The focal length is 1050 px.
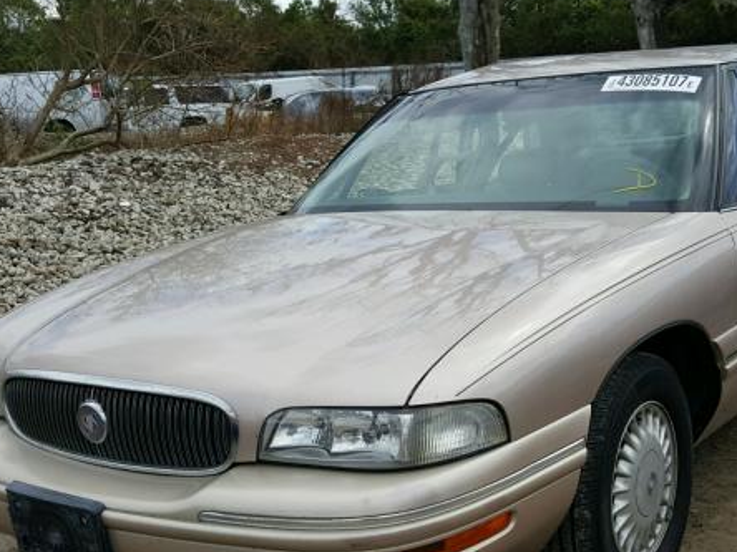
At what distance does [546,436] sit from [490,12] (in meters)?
16.4

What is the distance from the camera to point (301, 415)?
7.44ft

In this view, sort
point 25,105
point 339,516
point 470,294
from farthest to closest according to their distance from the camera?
1. point 25,105
2. point 470,294
3. point 339,516

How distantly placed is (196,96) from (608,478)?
11.0 metres

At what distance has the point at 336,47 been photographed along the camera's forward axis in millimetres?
38231

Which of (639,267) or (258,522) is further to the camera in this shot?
(639,267)

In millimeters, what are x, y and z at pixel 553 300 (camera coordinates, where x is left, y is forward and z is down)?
(-452, 2540, 61)

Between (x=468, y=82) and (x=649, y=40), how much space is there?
62.4 feet

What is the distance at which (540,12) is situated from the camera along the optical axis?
42.4 meters

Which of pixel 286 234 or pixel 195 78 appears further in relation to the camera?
pixel 195 78

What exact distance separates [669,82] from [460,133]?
755 millimetres

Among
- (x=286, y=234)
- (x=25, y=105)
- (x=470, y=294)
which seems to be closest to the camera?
(x=470, y=294)

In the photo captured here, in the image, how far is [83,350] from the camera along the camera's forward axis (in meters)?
2.63

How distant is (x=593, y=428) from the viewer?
2549 mm

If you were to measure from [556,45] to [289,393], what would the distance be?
40480 mm

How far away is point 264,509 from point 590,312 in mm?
937

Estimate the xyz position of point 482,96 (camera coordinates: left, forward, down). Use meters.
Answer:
(-0.43, 3.96, -0.67)

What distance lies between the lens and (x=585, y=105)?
366 centimetres

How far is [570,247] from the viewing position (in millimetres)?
2896

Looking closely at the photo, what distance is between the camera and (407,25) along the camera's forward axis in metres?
53.3

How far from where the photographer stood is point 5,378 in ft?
9.09

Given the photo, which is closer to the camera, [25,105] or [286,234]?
[286,234]

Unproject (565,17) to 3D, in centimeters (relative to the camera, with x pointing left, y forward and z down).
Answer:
(-781, 4171, -1027)
